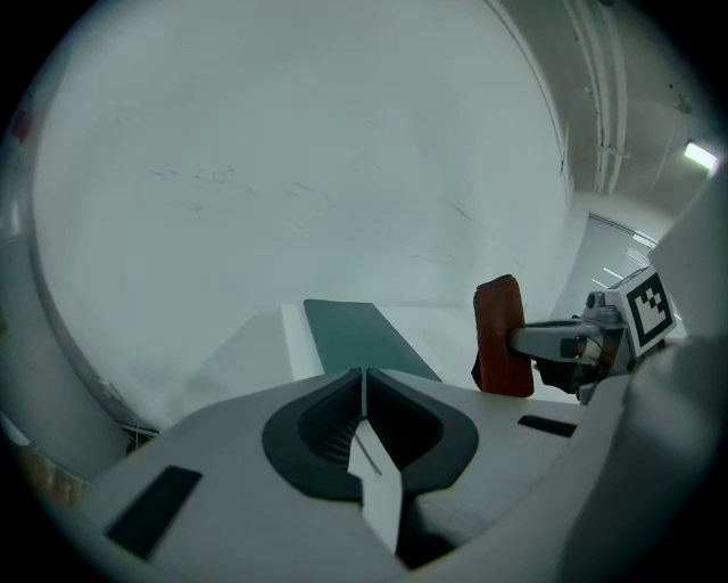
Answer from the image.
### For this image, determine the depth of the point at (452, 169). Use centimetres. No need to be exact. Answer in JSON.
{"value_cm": 37}

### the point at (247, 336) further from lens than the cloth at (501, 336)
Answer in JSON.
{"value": true}

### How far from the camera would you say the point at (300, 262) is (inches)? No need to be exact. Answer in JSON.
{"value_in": 12}

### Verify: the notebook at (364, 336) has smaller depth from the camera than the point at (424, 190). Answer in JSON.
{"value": true}

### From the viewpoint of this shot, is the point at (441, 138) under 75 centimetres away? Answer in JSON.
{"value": true}

